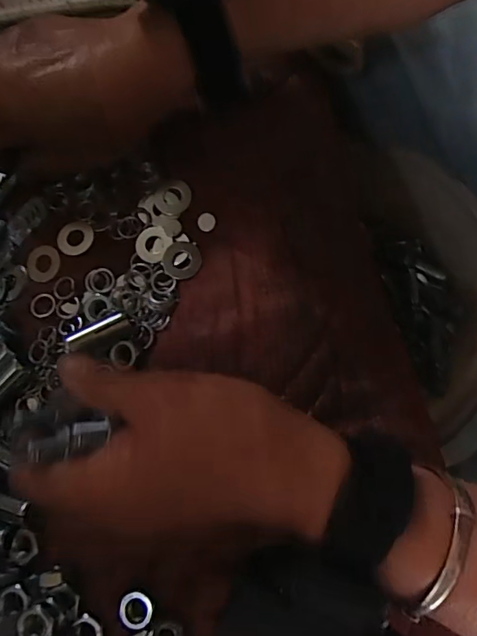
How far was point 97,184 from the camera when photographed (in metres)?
0.287

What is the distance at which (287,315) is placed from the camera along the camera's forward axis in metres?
0.253

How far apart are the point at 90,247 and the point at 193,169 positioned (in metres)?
0.073

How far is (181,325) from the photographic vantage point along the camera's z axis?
257mm

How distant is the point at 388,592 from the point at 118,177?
0.813 ft

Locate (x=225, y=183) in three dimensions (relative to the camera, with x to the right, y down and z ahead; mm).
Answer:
(-7, -76, 273)

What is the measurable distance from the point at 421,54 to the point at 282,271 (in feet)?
0.651

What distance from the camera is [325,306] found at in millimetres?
266

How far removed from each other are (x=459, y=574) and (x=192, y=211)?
0.211 meters

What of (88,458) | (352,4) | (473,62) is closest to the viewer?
(88,458)

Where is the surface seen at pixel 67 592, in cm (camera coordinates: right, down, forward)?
(-8.0, 12.9, 23.2)

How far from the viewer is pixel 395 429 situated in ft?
0.880

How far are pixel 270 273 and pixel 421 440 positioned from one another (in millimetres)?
136

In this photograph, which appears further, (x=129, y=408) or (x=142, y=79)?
(x=142, y=79)

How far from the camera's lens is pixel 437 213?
448 mm

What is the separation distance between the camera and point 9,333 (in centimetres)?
26.8

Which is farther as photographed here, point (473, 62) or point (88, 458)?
point (473, 62)

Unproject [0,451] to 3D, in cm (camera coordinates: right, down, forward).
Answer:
(-11.8, 6.6, 24.5)

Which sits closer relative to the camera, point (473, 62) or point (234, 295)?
point (234, 295)

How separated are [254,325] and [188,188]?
89 millimetres

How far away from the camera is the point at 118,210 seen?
11.09 inches

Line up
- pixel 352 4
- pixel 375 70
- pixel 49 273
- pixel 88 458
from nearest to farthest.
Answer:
1. pixel 88 458
2. pixel 352 4
3. pixel 49 273
4. pixel 375 70

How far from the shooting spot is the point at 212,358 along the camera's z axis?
246mm
